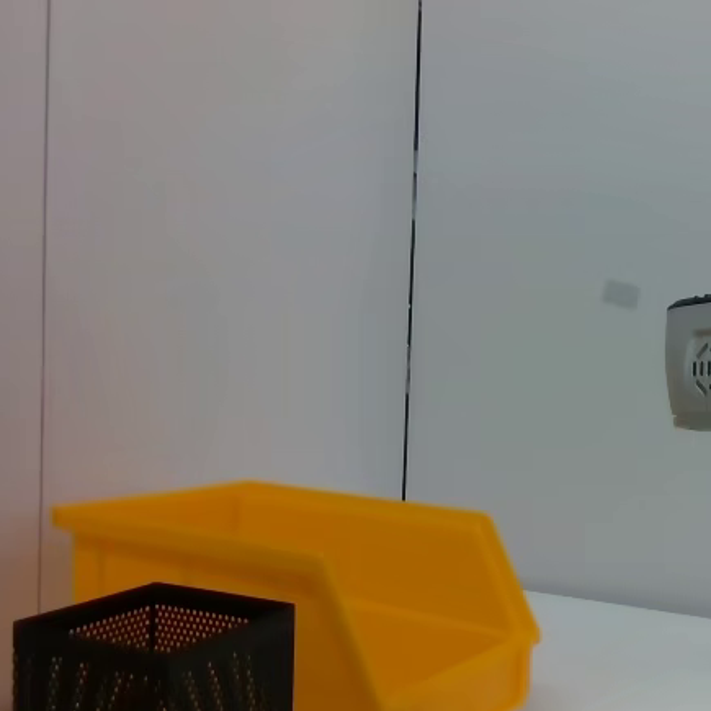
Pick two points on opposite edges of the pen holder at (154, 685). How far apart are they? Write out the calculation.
Real size: about 9.6 cm
Opposite edges: (13, 684), (293, 684)
Size in pixels = 293 - 13 = 280 px
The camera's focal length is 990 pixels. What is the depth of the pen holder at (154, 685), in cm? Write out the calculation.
Depth = focal length * real size / size in pixels = 990 * 9.6 / 280 = 33.9 cm
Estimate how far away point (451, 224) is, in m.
0.890
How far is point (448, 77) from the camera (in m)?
0.884
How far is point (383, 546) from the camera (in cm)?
56.0
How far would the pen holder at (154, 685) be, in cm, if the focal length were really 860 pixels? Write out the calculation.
Depth = focal length * real size / size in pixels = 860 * 9.6 / 280 = 29.5 cm
